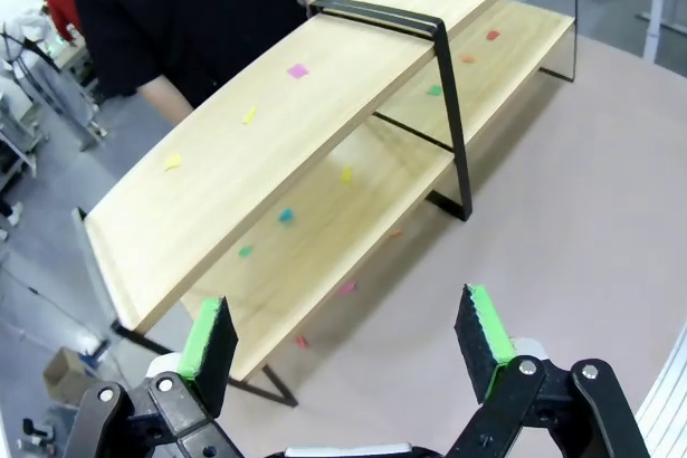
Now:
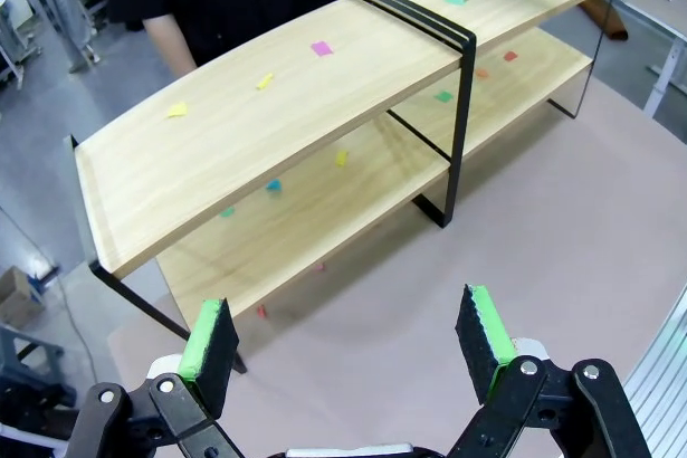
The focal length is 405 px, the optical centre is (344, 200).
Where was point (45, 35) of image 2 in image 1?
[48, 120]
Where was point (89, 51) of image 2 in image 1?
[95, 127]
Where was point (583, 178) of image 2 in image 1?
[595, 138]
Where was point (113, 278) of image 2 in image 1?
[135, 334]
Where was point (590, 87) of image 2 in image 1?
[580, 47]
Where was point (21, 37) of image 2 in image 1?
[26, 127]
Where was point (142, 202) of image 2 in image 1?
[153, 255]
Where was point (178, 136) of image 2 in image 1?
[177, 186]
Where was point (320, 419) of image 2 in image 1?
[379, 437]
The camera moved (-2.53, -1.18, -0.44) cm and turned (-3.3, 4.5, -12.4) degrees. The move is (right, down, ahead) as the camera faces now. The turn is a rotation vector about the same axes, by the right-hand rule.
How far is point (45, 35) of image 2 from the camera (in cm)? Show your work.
Same point in image 1: (48, 120)
Lens distortion: too large to triangulate
Depth ≈ 388.4 cm
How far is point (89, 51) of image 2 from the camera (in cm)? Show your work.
Same point in image 1: (95, 127)
Lens distortion: too large to triangulate
Depth ≈ 297.2 cm
